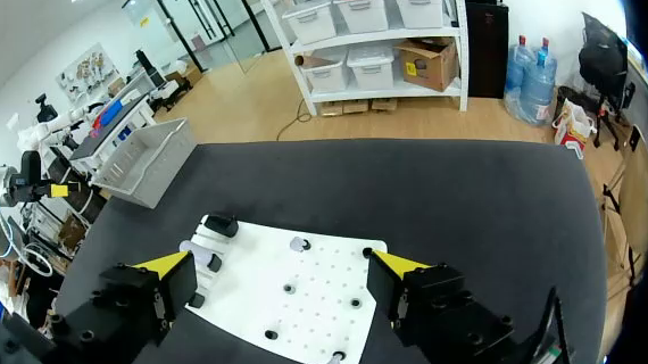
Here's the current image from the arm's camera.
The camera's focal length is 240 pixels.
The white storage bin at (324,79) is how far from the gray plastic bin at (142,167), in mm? Roughly 1324mm.
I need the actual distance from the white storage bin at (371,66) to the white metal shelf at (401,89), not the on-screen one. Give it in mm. Roughly 258mm.
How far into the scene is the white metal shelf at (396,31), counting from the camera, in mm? Roughly 1094mm.
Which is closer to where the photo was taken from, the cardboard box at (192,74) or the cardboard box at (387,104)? The cardboard box at (387,104).
